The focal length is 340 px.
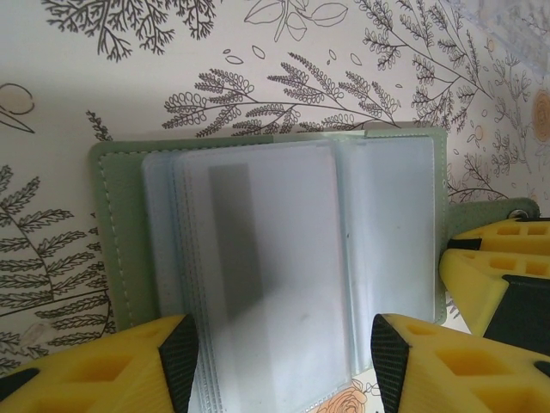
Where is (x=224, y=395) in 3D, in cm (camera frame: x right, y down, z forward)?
(-1.6, 5.8, 10.2)

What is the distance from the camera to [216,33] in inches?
4.18

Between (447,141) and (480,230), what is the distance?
5.1cm

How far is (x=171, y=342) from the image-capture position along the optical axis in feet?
0.25

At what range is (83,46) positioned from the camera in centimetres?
8.6

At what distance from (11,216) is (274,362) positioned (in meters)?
0.09

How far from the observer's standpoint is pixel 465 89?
0.618 ft

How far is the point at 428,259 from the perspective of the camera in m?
0.17

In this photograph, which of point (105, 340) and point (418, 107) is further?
point (418, 107)

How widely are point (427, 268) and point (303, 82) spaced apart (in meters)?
0.11

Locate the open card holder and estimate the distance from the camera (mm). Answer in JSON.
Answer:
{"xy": [110, 231], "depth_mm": 92}

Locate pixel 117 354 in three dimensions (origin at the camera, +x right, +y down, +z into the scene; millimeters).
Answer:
(-34, 31, 70)

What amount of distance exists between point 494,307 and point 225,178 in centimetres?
12.7

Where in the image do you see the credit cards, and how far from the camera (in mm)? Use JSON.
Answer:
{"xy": [267, 257], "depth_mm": 108}

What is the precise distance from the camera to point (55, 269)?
0.09 meters

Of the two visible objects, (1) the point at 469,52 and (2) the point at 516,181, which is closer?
(1) the point at 469,52

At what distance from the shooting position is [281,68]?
0.12 meters

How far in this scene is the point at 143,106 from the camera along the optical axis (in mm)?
95

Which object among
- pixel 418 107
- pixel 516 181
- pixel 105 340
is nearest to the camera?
pixel 105 340
